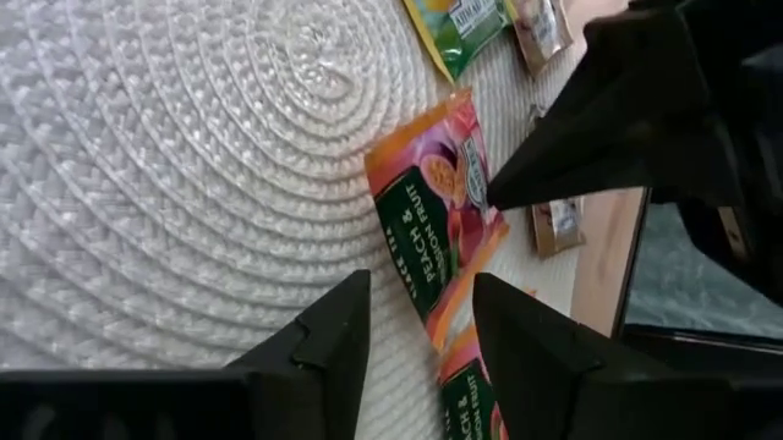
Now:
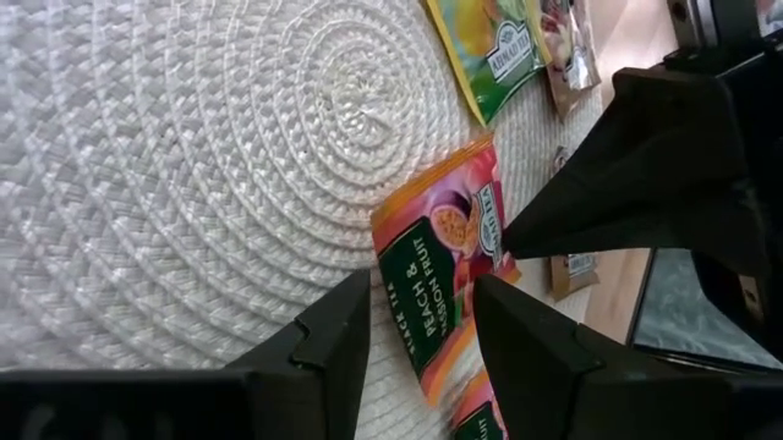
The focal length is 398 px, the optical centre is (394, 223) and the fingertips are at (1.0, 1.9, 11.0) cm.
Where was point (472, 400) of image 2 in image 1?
[461, 356]
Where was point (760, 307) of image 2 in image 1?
[743, 245]
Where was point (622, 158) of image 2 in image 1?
[594, 99]
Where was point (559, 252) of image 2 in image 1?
[542, 199]
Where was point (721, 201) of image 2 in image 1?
[691, 136]
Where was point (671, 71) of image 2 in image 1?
[635, 11]
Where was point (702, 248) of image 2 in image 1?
[678, 183]
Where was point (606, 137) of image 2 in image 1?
[580, 86]
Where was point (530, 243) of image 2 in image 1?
[513, 194]
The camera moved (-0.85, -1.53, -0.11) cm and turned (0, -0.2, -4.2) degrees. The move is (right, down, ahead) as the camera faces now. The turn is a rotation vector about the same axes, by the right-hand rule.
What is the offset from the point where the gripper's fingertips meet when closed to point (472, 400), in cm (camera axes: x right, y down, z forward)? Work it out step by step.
Same point in image 1: (461, 356)
Lens distortion: small
With the camera's turn undone = (461, 356) rotated by (0, 0.2, 4.2) degrees = (452, 361)
Parallax in y = 361 - 400 = -39 px
Pixels from centre = 361 - 223 = 138 px
Depth = (focal length * move down - pixels from centre * move ahead) / parallax = (398 * (-1.53) - 138 * (-0.11)) / (-39) = (-608.94 - (-15.18)) / (-39) = -593.76 / (-39) = 15.2 cm
Right of the camera = (x - centre x) * depth / focal length = (472 - 394) * 15.2 / 398 = 3.0 cm
Down from the camera = (y - centre y) * depth / focal length = (400 - 223) * 15.2 / 398 = 6.8 cm
From the fingertips = (right, down, depth) - fingertips = (3.0, 6.8, 15.2) - (1.0, 1.9, 11.0) = (2.0, 4.9, 4.2) cm
Between the fingers? no
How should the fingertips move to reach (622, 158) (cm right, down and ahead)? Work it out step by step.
Same point in image 1: (594, 99)
Lens distortion: small
With the camera's turn undone = (594, 99) rotated by (0, 0.2, 4.2) degrees = (604, 114)
Parallax in y = 114 - 158 = -44 px
Pixels from centre = 114 - 223 = -109 px
Depth = (focal length * move down - pixels from centre * move ahead) / parallax = (398 * (-1.53) - (-109) * (-0.11)) / (-44) = (-608.94 - 11.99) / (-44) = -620.93 / (-44) = 14.1 cm
Right of the camera = (x - centre x) * depth / focal length = (622 - 394) * 14.1 / 398 = 8.1 cm
Down from the camera = (y - centre y) * depth / focal length = (158 - 223) * 14.1 / 398 = -2.3 cm
From the fingertips = (right, down, depth) - fingertips = (8.1, -2.3, 14.1) - (1.0, 1.9, 11.0) = (7.1, -4.2, 3.1) cm
Between the fingers? no
